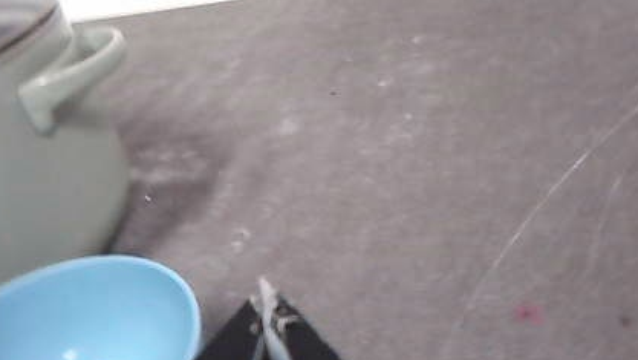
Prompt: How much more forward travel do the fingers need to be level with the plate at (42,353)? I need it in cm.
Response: 14.1 cm

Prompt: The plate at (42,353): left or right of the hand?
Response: left

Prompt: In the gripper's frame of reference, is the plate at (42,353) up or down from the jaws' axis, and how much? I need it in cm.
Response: down by 10.7 cm

